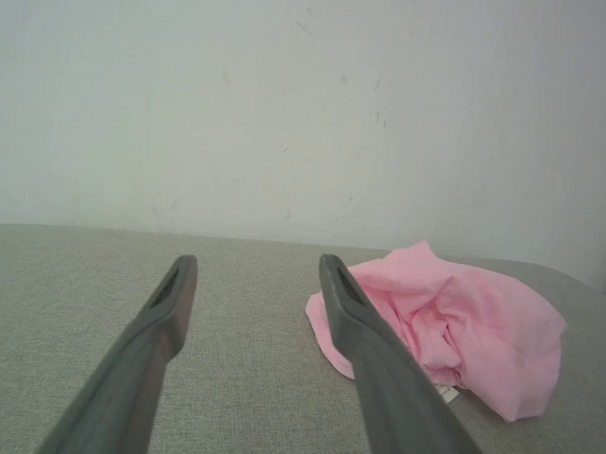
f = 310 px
distance from camera to the spot at pixel [382, 400]	63 mm.
3D dist the spot at pixel [382, 400] to the spot at pixel [572, 437]	313 mm.
sensor-to-spot at pixel [455, 371] distance	267 mm.
point-to-point distance the spot at pixel [572, 314]–the spot at pixel [322, 238]	414 mm.
camera range gap the spot at pixel [572, 314] over the spot at pixel [418, 320]	182 mm.
nearer of the spot at pixel [572, 437] and the spot at pixel [322, 238]	The spot at pixel [572, 437].
the spot at pixel [294, 367] range from camera	260 mm.
